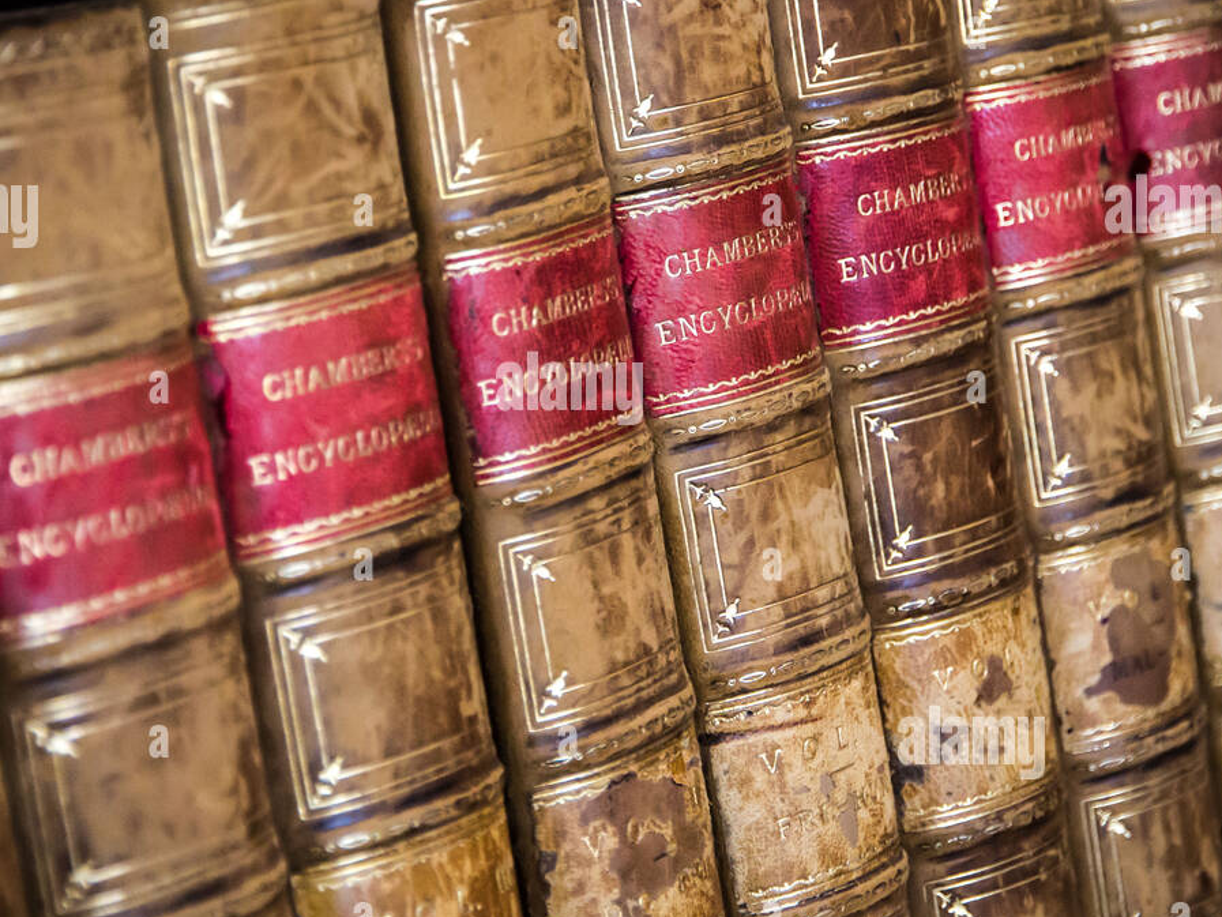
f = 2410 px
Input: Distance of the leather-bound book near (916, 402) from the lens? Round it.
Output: 45 cm
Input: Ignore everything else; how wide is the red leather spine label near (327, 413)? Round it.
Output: 5 cm
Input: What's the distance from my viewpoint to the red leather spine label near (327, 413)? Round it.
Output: 39 cm
